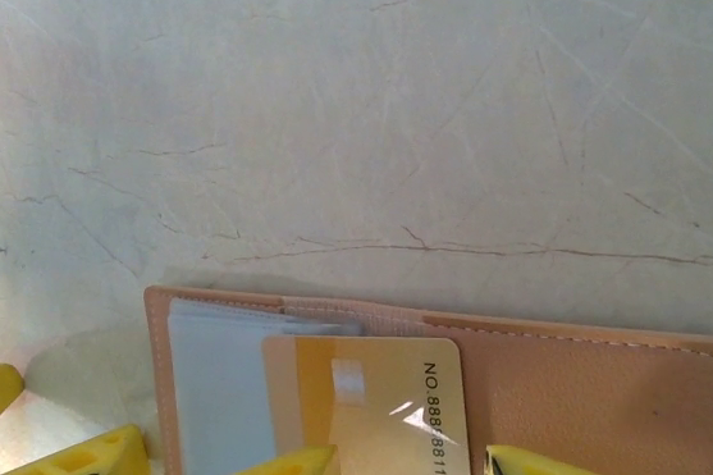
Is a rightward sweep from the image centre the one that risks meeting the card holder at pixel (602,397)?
Yes
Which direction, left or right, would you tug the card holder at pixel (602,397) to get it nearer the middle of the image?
Left
